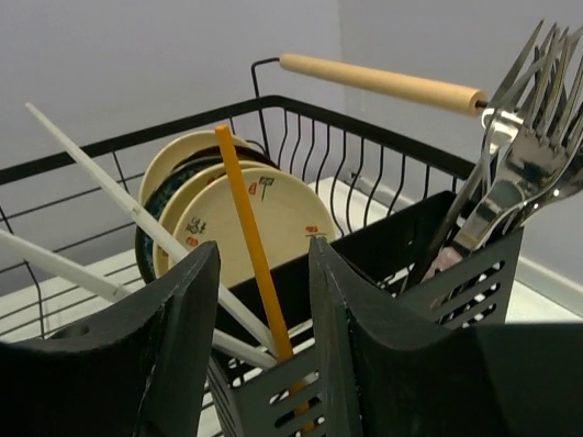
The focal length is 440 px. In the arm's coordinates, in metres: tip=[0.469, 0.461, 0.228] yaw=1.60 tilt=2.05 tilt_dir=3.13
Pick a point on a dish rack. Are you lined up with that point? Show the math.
Dish rack: at (250, 405)
Going straight down, the gripper lands at: (275, 333)
Error right in the image ≈ -0.011 m
Error up in the image ≈ -0.020 m
Image right, in the arm's axes = (cos(yaw), sin(yaw)) = (cos(1.60), sin(1.60)) = (-0.029, 1.000)
Image up, in the arm's axes = (-sin(yaw), cos(yaw)) = (-1.000, -0.029)
Move = error right × image right + error up × image up = -0.011 × (-0.029, 1.000) + (-0.020) × (-1.000, -0.029) = (0.020, -0.010) m
Target = tip + move = (0.469, 0.461) + (0.020, -0.010) = (0.489, 0.451) m
Distance to move = √(0.020² + (-0.010)²) = 0.022 m
Lined up (within 0.02 m)? 0.022 ≥ 0.02, so no
